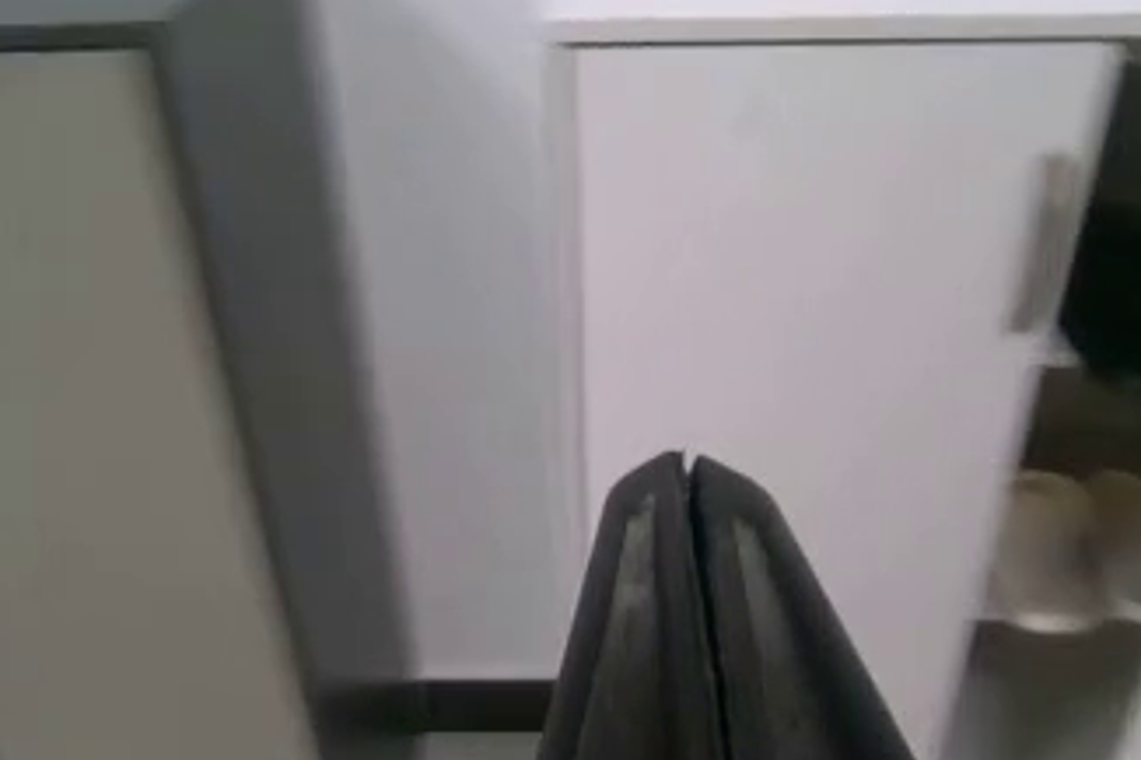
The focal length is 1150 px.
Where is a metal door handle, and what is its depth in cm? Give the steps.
Position in the image: (1062, 166)
Endpoints: (1033, 328), (1066, 156)
Apparent size = √((1066 − 1033)² + (328 − 156)²) = 175 px
Actual size ≈ 9.4 cm
Distance from the camera = focal length × actual size / apparent size = 1150 × 9.4 / 175 = 61.8 cm
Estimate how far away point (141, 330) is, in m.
0.648
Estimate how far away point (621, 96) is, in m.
0.561
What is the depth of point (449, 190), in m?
0.904
